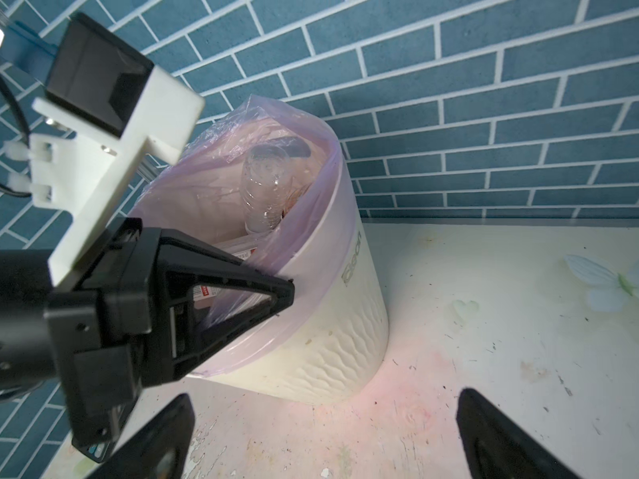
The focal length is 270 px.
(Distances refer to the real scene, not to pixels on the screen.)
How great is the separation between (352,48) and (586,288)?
1.417 feet

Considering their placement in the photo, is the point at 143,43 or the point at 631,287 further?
the point at 143,43

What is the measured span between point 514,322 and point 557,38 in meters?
0.32

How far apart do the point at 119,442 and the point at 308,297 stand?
0.58 meters

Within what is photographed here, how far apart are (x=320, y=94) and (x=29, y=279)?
1.311 ft

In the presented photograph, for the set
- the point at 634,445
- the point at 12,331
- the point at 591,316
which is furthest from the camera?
the point at 591,316

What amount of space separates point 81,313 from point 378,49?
0.39m

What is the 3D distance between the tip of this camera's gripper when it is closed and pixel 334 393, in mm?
280

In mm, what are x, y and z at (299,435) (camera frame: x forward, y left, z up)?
(390, 29, -272)

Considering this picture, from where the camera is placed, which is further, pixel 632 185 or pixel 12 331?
pixel 632 185

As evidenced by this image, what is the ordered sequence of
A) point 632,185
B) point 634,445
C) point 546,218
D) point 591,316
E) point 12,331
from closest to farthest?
point 12,331, point 634,445, point 591,316, point 632,185, point 546,218

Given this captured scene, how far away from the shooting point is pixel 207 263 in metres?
0.13

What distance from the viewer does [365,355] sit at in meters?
0.32

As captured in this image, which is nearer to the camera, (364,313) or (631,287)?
(364,313)

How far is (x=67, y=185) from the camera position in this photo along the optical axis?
113mm

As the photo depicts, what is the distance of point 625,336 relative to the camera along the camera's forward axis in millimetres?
316

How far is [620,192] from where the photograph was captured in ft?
1.25

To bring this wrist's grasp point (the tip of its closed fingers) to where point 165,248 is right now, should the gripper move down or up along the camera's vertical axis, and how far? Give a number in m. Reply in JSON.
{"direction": "up", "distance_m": 0.050}

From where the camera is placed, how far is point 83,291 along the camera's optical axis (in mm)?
95

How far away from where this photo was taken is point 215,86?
47.2 centimetres

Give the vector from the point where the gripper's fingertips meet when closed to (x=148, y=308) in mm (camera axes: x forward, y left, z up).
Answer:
(3, 60, 31)

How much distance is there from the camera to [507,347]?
355 mm

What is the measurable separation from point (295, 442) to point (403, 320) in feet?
0.77

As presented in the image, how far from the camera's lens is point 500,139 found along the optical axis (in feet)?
1.25

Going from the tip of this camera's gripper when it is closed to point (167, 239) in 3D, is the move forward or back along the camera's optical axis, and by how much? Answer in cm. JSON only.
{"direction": "forward", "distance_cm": 4.4}

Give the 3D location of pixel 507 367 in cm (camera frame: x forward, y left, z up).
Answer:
(34.3, -24.5, -15.6)

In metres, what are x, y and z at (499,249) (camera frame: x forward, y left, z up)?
(0.435, -0.292, -0.016)
